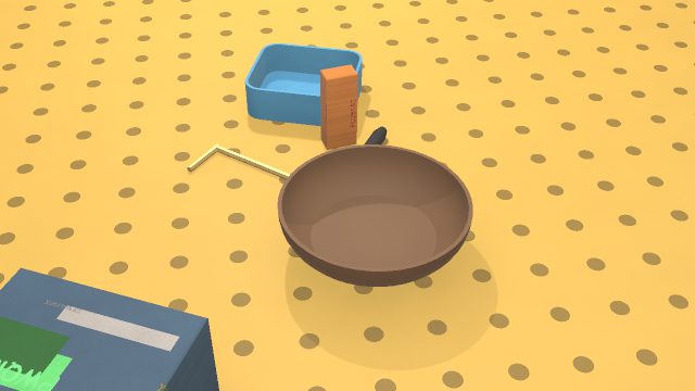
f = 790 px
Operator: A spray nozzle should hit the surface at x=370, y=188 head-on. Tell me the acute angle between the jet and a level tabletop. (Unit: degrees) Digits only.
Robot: 53
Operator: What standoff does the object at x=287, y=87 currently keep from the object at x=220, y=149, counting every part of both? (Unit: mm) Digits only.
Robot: 44
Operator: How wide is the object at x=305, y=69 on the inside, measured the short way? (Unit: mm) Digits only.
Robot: 64
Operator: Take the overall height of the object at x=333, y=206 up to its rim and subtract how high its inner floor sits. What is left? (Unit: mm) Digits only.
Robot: 26
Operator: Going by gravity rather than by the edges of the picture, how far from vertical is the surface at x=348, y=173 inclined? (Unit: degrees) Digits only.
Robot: 35
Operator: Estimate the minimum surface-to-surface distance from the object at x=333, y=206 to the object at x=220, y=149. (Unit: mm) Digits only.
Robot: 16
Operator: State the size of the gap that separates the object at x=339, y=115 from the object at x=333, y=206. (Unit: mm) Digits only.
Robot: 42
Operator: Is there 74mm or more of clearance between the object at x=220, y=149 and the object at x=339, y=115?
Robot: No
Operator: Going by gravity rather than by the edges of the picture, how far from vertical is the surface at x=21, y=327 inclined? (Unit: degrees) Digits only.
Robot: 90
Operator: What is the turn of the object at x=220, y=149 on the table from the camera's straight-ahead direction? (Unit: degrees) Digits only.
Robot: 59
